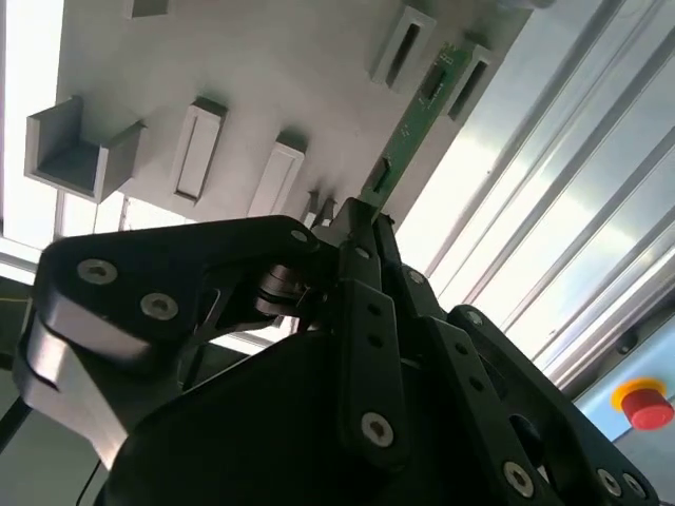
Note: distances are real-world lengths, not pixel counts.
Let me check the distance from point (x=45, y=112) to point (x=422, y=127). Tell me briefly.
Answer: Point (x=45, y=112) and point (x=422, y=127) are 0.179 m apart.
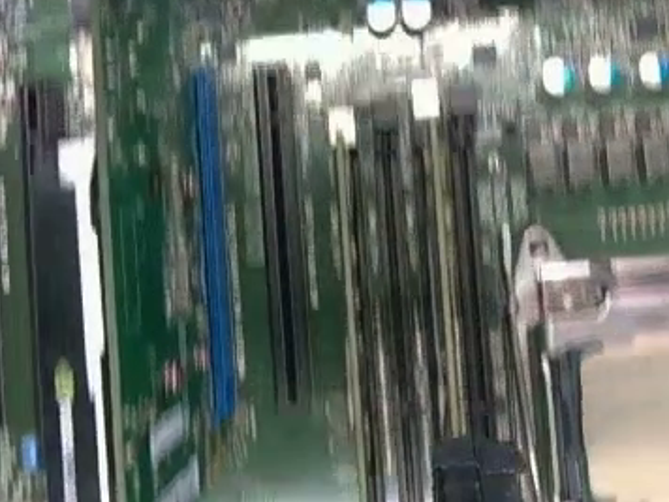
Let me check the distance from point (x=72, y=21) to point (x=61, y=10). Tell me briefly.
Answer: Point (x=72, y=21) and point (x=61, y=10) are 0.004 m apart.
